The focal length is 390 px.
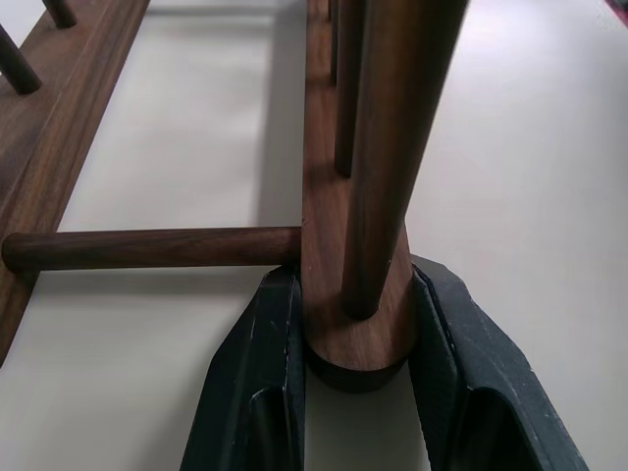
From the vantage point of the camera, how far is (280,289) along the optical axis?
81mm

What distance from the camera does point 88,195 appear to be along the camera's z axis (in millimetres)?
127

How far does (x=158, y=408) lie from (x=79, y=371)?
0.02 m

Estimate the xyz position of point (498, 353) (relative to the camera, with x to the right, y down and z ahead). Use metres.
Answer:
(0.030, 0.019, 0.063)

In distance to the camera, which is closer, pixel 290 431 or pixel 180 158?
pixel 290 431

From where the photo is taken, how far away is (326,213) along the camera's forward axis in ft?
0.31

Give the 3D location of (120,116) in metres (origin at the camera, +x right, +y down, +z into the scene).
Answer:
(-0.076, -0.048, 0.150)

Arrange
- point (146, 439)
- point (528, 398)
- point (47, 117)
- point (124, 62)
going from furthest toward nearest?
point (124, 62) → point (47, 117) → point (146, 439) → point (528, 398)

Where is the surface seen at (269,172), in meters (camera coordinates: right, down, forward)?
(-0.015, -0.022, 0.132)

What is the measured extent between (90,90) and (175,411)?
0.12 meters

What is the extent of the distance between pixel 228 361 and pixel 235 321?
0.04 m

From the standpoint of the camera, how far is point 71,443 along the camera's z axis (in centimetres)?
8.3

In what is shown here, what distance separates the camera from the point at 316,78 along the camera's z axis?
125 mm

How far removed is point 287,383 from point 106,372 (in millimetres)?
57

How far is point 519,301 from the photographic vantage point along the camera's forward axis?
10.4 centimetres

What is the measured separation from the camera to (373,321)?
0.254 feet

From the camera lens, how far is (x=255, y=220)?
0.393ft

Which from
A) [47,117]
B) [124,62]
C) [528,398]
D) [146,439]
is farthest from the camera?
[124,62]

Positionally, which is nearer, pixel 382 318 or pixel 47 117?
pixel 382 318

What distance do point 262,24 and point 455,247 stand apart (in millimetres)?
147

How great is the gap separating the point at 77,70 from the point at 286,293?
124 millimetres

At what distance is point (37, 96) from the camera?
0.408ft

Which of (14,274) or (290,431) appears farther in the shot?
(14,274)
